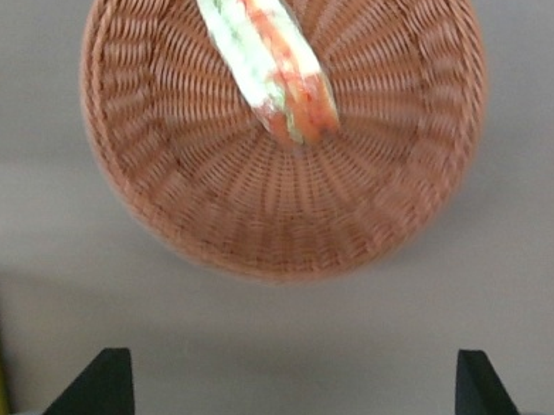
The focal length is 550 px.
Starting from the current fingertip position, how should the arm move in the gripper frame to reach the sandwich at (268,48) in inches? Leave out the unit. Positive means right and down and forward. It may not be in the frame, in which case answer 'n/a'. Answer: (-1.2, -4.1, 8.0)
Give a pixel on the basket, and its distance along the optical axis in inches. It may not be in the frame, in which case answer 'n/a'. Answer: (152,196), 16.9 inches
